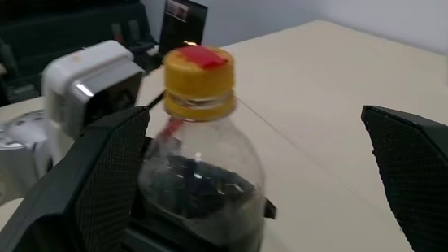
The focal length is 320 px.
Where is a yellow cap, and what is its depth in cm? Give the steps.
Location: (199, 73)
Opposite edges: (165, 84), (234, 82)
Apparent size = sqrt((234 - 165)^2 + (84 - 82)^2) = 69 px
Real size ≈ 2.9 cm
Distance = focal length * real size / apparent size = 320 * 2.9 / 69 = 13.4 cm
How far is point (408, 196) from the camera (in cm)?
7.8
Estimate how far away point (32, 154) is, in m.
0.221
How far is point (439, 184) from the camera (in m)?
0.067
